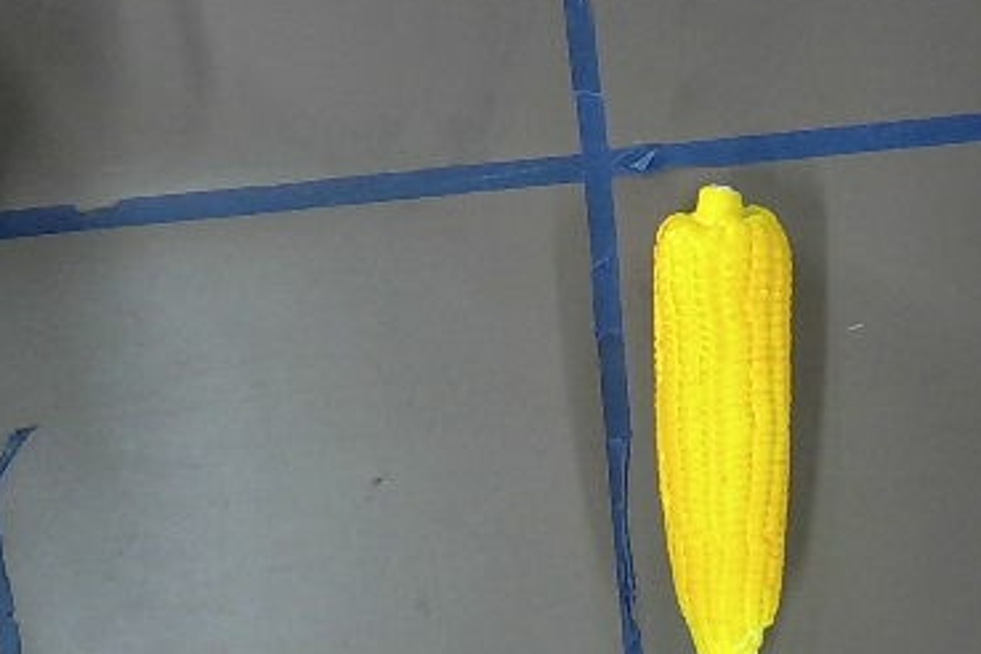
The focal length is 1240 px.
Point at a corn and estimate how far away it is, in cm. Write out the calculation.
Pixel: (724, 253)
Edge pixels: (657, 443), (788, 443)
Size in pixels = 788 - 657 = 131 px
Actual size ~ 4.5 cm
Depth = focal length * actual size / size in pixels = 1240 * 4.5 / 131 = 42.6 cm
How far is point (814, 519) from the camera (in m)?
0.478
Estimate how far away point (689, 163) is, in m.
0.450
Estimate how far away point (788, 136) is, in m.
0.448
